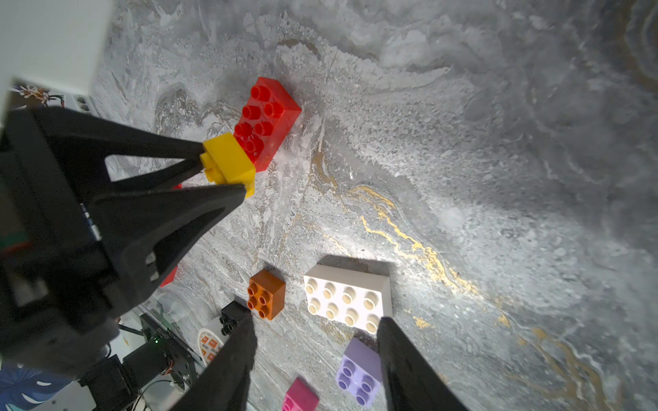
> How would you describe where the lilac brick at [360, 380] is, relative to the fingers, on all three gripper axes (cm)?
right: 3.1, down: 10.6 and forward: 3.9
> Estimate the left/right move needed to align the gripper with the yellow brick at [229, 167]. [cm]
left: 6.0
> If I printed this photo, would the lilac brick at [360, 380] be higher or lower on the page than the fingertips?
lower
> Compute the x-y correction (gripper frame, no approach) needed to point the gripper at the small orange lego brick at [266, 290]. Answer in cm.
left: 5.1 and down: 7.9
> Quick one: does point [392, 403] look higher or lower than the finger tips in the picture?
lower
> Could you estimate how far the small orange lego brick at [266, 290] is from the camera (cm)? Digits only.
21.7
